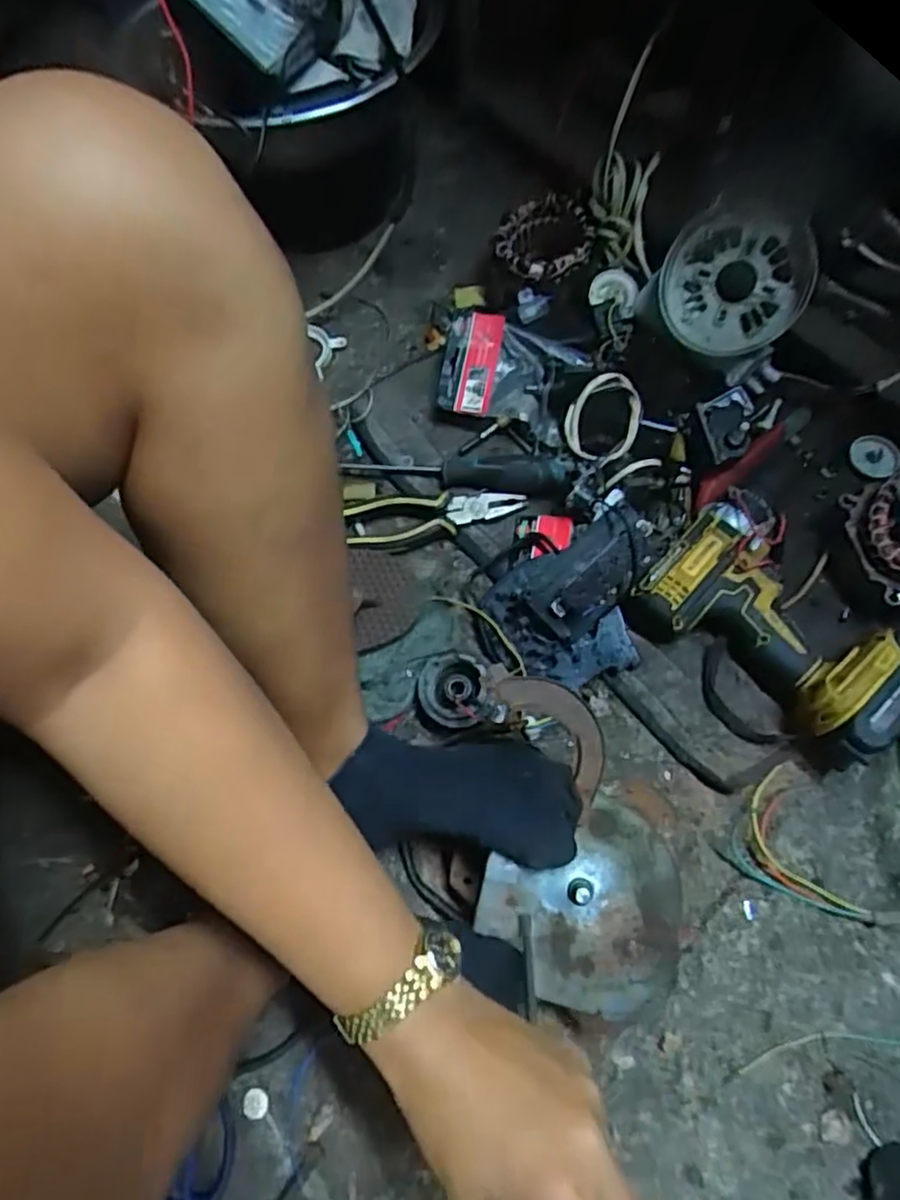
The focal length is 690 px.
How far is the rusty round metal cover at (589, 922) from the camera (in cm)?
45.3
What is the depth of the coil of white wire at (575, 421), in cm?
60.3
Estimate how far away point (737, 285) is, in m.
0.588
